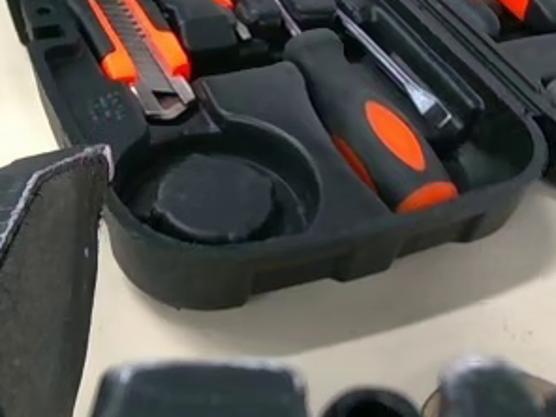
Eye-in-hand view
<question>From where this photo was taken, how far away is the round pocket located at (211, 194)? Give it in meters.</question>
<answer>0.214 meters</answer>
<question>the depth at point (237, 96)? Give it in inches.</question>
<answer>9.5 inches</answer>
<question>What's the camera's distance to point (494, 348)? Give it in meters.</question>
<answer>0.210 meters</answer>
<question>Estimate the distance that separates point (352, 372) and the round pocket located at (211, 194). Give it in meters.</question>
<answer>0.063 meters</answer>
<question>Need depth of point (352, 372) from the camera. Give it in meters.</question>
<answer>0.198 meters</answer>
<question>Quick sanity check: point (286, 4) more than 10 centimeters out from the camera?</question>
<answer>yes</answer>
